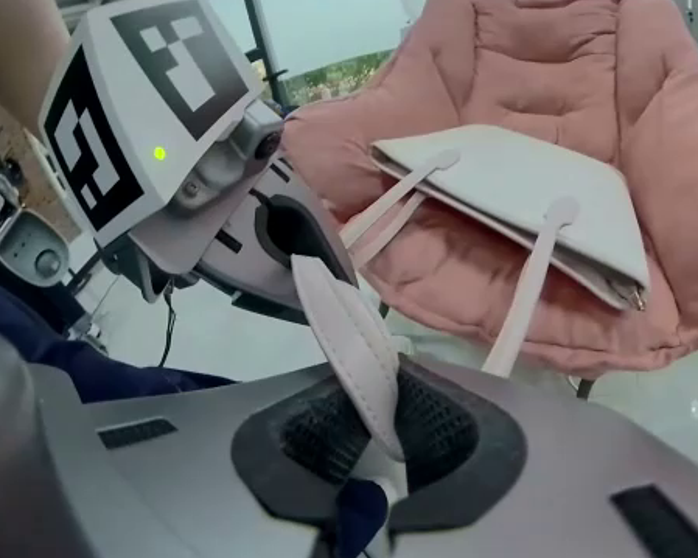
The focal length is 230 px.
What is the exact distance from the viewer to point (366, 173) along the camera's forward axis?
0.309 metres

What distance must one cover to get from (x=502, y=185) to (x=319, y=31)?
2.199 meters

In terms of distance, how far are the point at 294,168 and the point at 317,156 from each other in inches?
1.35

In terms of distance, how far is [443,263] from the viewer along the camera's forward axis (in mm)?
283

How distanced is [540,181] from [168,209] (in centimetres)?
33.6

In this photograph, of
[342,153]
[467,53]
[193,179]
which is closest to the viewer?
[193,179]

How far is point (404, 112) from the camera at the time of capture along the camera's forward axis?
1.089 ft

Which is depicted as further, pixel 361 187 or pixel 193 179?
pixel 361 187

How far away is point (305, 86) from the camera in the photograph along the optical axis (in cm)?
172.7

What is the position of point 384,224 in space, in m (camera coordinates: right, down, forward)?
(0.046, -0.071, 0.301)

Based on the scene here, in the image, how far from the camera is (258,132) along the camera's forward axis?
0.327 ft

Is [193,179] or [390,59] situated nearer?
[193,179]

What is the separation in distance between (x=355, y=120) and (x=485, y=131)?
0.224 m

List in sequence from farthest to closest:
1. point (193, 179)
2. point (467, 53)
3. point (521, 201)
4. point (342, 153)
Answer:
point (467, 53), point (342, 153), point (521, 201), point (193, 179)

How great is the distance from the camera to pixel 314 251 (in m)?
0.171

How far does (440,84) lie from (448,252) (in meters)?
0.387

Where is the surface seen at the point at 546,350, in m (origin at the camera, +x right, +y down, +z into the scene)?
(0.192, 0.080, 0.188)

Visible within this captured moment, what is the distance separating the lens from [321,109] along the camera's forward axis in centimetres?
27.7

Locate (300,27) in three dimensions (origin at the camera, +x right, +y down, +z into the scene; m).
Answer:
(-0.492, -2.014, 1.297)

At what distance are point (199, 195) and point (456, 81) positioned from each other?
1.875ft

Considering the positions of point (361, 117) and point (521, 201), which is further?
point (361, 117)

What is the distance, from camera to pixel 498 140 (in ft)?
0.916

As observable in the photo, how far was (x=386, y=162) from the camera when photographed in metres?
0.298
